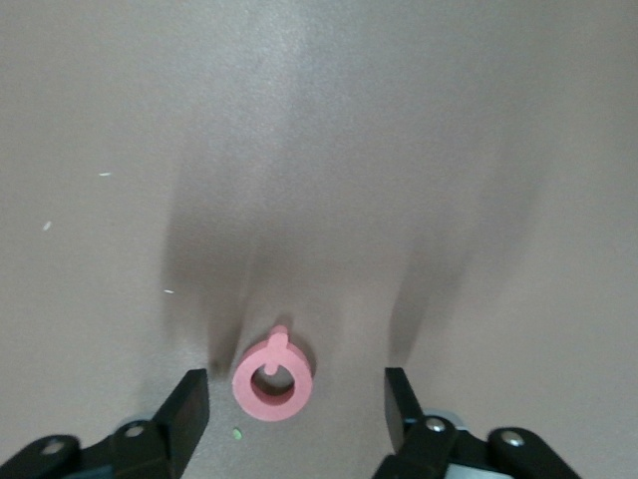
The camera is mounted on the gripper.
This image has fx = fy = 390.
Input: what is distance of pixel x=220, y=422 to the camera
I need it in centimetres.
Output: 17.0 cm.
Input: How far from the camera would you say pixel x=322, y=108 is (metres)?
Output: It's about 0.154 m away.
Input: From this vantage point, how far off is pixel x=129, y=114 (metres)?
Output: Roughly 0.150 m.
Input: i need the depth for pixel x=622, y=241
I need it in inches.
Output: About 6.6 in.
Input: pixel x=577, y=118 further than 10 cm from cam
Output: Yes.
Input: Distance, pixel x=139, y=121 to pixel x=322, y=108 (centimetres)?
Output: roughly 7.2 cm
